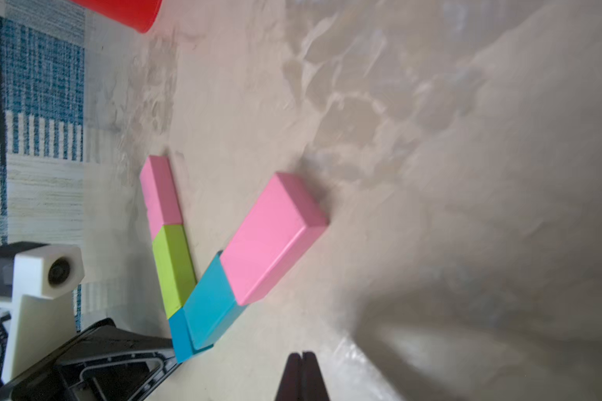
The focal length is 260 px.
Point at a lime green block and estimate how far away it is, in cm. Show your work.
Pixel: (176, 274)
Edge pixels: (165, 224), (182, 304)
Apparent span = sqrt((182 - 165)**2 + (304 - 224)**2) = 82 px
Physical span ~ 5.7 cm
Depth = focal length * physical span / apparent span = 260 * 5.7 / 82 = 18.1 cm
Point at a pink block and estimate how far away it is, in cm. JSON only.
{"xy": [285, 222], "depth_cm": 11.0}
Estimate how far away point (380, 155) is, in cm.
9.7
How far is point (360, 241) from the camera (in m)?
0.103
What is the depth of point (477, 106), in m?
0.077
